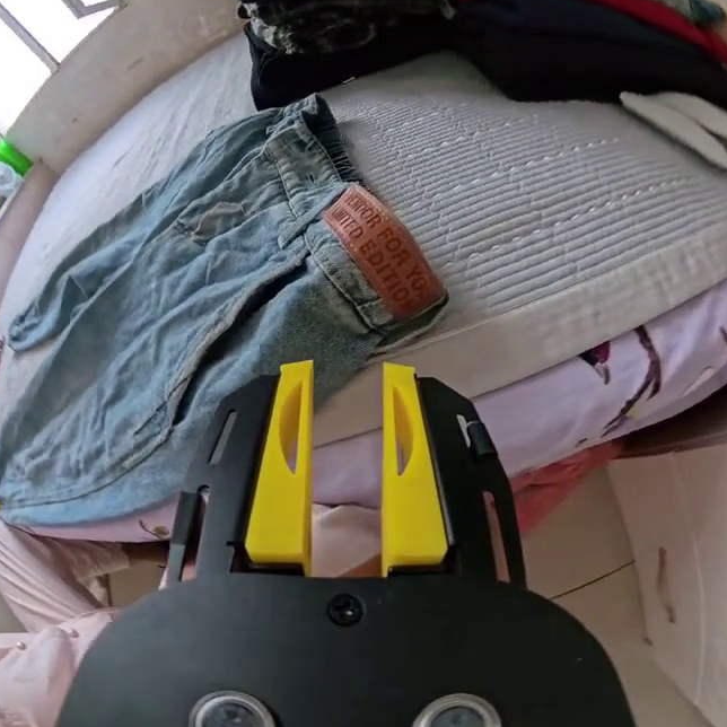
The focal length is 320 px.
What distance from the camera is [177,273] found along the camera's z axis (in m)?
0.306

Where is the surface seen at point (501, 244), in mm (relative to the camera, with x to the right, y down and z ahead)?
(110, -94, 230)

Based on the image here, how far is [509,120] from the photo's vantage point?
0.272 meters

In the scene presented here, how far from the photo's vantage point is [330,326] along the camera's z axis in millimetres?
208

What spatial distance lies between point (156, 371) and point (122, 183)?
0.780m

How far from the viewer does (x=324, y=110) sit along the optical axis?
325 mm

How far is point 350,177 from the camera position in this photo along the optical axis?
29.0 cm

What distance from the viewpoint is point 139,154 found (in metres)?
0.688

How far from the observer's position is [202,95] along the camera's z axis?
2.288 ft

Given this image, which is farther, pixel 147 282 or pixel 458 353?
pixel 147 282

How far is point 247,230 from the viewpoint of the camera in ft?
0.913

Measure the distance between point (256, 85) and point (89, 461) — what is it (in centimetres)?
62.3

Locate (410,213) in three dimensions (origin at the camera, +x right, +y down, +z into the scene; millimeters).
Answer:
(43, -133, 264)

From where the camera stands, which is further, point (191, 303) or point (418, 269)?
point (191, 303)

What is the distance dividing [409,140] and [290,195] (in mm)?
150

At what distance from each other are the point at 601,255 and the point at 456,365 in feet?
0.485

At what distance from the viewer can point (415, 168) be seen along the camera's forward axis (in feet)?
0.928

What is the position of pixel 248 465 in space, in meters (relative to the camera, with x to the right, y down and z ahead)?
(-0.029, 0.026, 0.075)

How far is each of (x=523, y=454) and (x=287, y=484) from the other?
0.660 feet

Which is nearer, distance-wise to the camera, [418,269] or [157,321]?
[418,269]

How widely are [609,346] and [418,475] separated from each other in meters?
0.203
